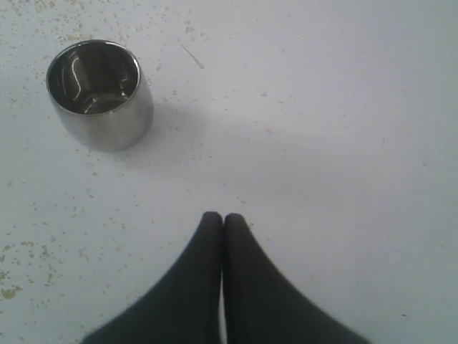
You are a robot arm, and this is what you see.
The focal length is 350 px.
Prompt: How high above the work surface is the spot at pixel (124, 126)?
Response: 2.2in.

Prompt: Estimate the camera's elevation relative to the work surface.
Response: 12.0in.

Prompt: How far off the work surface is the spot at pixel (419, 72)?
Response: 0.0in.

